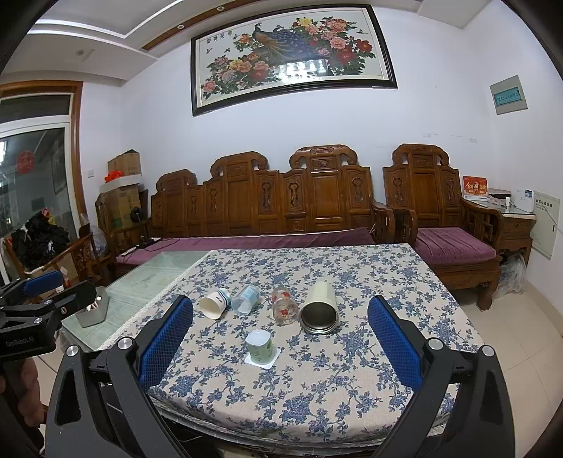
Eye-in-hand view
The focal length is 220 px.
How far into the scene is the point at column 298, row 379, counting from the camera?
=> Approximately 0.35 m
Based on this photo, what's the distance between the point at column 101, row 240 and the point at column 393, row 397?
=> Approximately 2.26 m
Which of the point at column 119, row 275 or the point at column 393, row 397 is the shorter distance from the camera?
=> The point at column 393, row 397
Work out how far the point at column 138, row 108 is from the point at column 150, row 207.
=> Approximately 1.24 m
